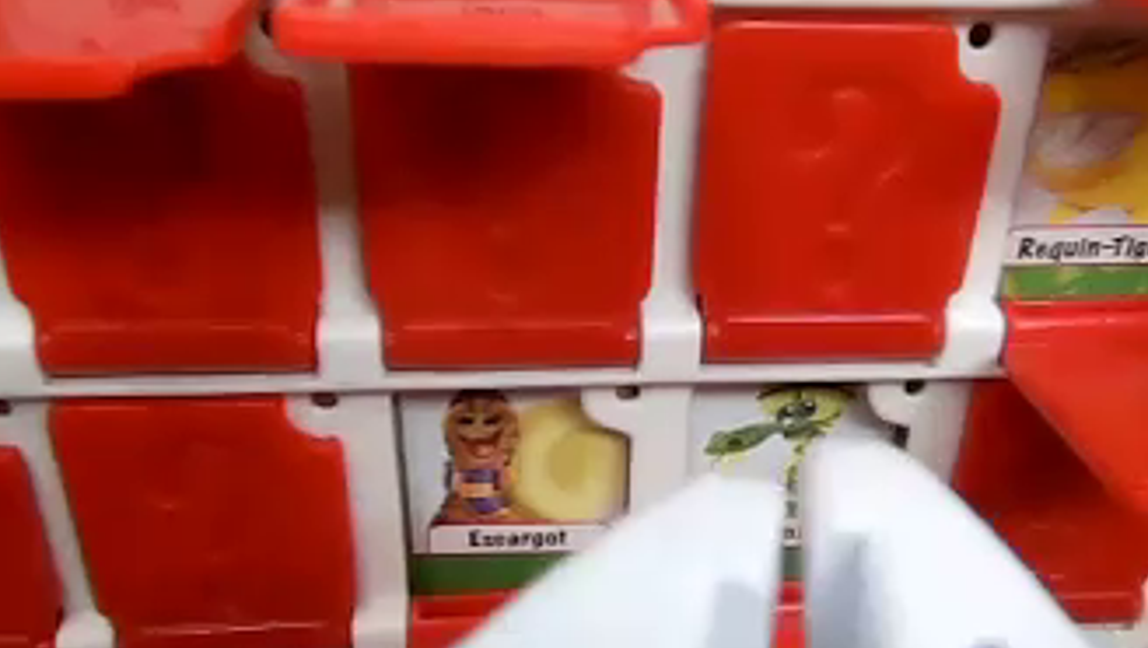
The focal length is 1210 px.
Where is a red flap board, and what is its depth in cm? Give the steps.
Location: (848, 134)
Endpoints: (845, 22), (845, 355)
Span in pixels = 355 - 22 = 333 px
Physical span: about 3.4 cm
Distance from the camera = focal length * physical span / span in pixels = 1210 * 3.4 / 333 = 12.4 cm
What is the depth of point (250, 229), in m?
0.112
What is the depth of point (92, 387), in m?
0.118
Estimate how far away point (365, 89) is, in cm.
10.6
